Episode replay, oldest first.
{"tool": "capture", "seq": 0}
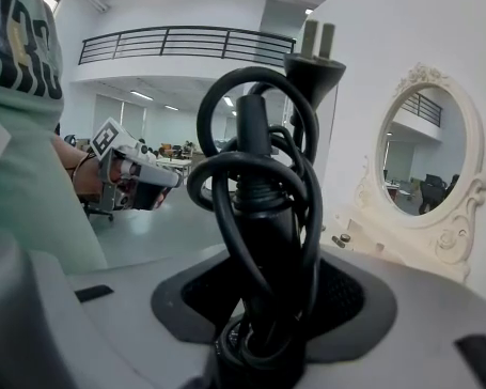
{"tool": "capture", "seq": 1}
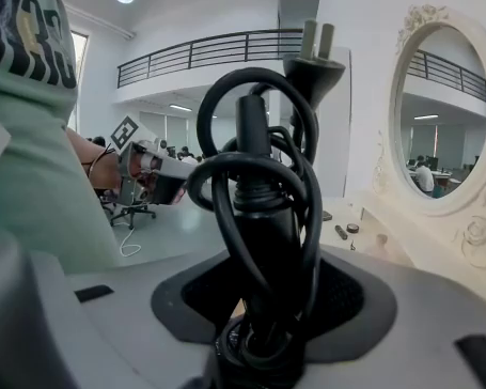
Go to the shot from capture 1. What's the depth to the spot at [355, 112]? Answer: 0.872 m.
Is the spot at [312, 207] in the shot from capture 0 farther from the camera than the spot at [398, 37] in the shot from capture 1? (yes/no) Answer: No.
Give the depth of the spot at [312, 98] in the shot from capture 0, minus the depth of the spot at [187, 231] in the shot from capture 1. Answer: -1.971 m.
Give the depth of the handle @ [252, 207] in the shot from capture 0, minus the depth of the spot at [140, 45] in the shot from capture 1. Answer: -3.353 m.
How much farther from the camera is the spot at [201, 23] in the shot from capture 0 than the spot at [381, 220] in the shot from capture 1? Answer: 2.055 m.
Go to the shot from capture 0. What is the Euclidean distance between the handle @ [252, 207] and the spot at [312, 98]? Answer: 0.072 m.
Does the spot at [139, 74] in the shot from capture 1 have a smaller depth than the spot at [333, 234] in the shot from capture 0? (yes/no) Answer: No.
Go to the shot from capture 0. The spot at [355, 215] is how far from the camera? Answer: 0.757 m.
